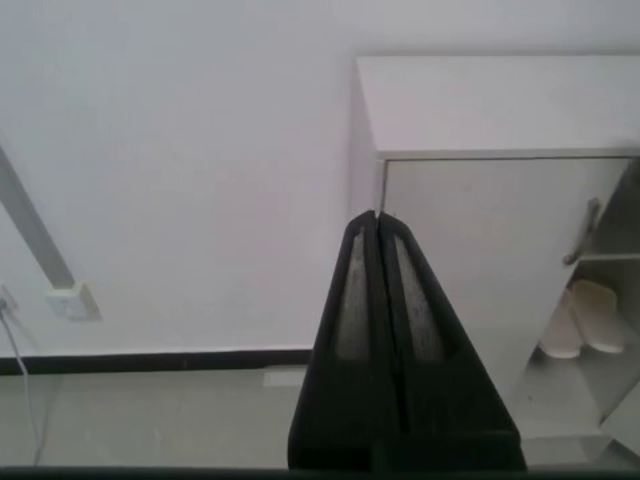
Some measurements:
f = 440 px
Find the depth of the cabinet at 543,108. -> 43.5 cm
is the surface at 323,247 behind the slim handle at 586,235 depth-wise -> yes
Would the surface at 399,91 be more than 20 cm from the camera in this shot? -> yes
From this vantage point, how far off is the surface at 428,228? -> 42.0 cm
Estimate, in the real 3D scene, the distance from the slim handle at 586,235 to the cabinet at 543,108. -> 13.8 cm
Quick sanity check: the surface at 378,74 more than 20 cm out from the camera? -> yes
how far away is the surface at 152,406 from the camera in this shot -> 96.6 cm
